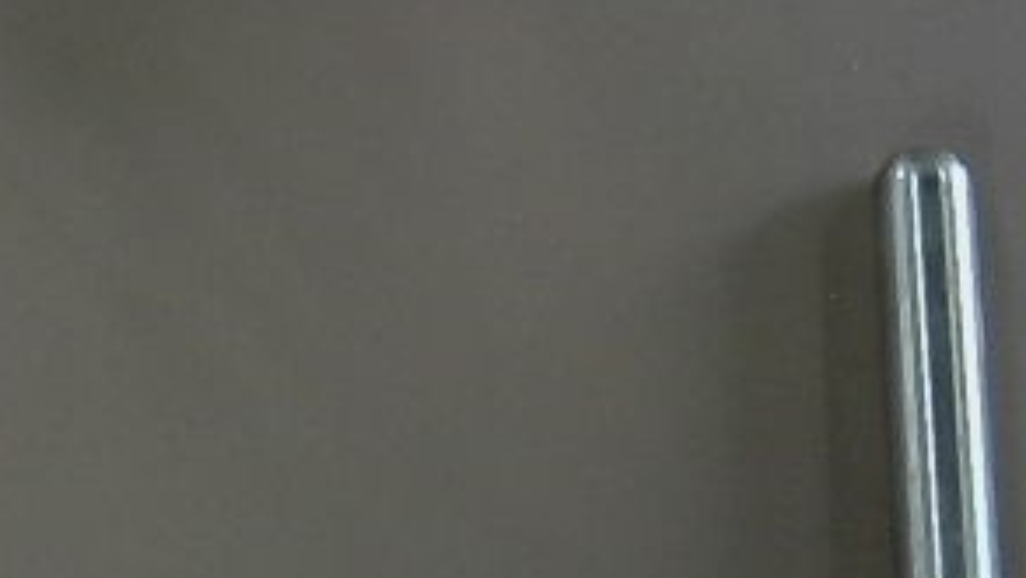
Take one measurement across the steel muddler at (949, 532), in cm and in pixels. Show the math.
Real size ≈ 2.3 cm
Edges: (903, 535), (1001, 530)
Size in the image = √((1001 − 903)² + (535 − 530)²) = 98 px
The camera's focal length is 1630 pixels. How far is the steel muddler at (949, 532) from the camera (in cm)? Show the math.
Depth = focal length × real size / size in the image = 1630 × 2.3 / 98 = 38.3 cm
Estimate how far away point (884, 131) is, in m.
0.41
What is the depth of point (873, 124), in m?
0.41
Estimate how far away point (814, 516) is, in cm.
40.1
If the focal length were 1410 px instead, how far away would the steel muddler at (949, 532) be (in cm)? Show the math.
Depth = focal length × real size / size in the image = 1410 × 2.3 / 98 = 33.1 cm
